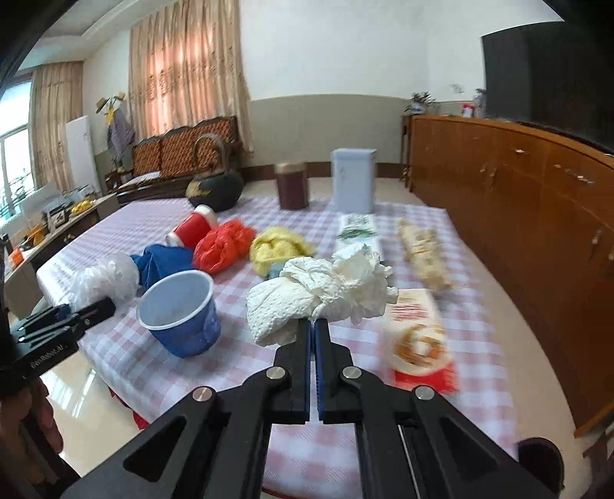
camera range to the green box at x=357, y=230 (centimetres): 30
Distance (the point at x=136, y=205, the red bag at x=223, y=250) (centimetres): 72
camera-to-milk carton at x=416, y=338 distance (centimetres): 16
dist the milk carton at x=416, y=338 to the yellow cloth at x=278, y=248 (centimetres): 18
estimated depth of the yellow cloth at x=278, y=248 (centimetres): 27
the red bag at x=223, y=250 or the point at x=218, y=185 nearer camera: red bag at x=223, y=250
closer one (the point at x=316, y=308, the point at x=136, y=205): point at x=316, y=308
